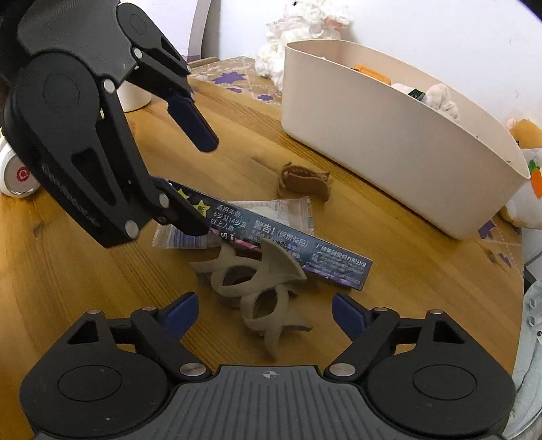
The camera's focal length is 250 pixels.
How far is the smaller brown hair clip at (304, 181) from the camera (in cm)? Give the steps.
Physical size ~ 4.9 cm
Opposite edges: (279, 179), (329, 183)
Size in pixels = sqrt((329 - 279)**2 + (183 - 179)**2) = 50 px
Distance = focal length * physical size / size in pixels = 250 * 4.9 / 50 = 24.5 cm
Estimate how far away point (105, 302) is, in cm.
16.5
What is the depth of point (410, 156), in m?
0.197
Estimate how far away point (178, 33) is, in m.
0.470
